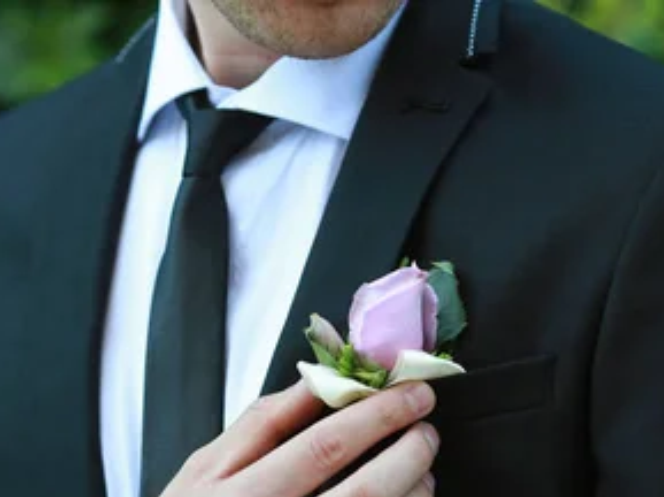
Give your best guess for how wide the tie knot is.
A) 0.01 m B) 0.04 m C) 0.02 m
B

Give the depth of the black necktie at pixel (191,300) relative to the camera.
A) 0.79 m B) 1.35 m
B

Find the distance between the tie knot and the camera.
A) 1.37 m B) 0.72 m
A

